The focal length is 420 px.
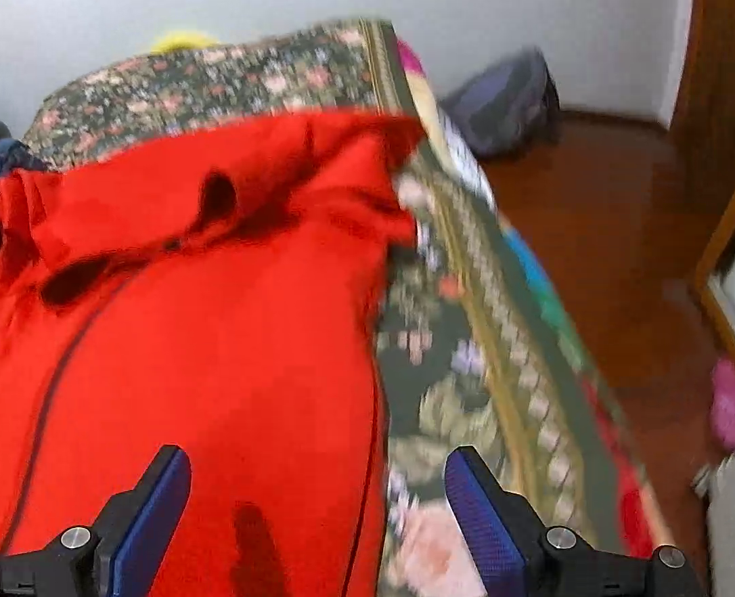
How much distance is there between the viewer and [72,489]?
5.70 inches

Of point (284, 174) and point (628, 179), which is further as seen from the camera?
point (628, 179)

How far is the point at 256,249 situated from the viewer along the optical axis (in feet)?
0.795

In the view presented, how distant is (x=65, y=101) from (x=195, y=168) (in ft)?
1.888

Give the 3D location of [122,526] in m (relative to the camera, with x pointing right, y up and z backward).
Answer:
(-0.048, -0.044, -0.063)

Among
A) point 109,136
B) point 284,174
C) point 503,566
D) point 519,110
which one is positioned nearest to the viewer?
point 503,566

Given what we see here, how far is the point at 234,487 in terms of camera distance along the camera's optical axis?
0.463 feet

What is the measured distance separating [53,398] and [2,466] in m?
0.058

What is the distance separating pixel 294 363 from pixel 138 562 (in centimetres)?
12.2

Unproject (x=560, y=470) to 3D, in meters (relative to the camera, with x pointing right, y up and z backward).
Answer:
(0.090, -0.074, -0.163)

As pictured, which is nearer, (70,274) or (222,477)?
(222,477)

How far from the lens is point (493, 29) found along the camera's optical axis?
4.237 ft

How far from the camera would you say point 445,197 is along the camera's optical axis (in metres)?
0.344

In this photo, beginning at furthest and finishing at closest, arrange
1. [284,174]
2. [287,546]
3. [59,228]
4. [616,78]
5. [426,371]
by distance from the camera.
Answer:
[616,78], [59,228], [284,174], [426,371], [287,546]

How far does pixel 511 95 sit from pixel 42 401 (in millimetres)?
1429

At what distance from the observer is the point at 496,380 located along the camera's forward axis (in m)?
0.207

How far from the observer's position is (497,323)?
9.58 inches

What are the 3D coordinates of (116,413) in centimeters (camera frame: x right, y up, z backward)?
(-12.2, -5.4, -17.2)

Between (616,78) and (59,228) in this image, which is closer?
(59,228)

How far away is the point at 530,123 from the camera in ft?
4.146

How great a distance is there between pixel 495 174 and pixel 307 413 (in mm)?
1316

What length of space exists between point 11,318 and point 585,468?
44.9 centimetres

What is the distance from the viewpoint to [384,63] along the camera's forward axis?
2.156 ft
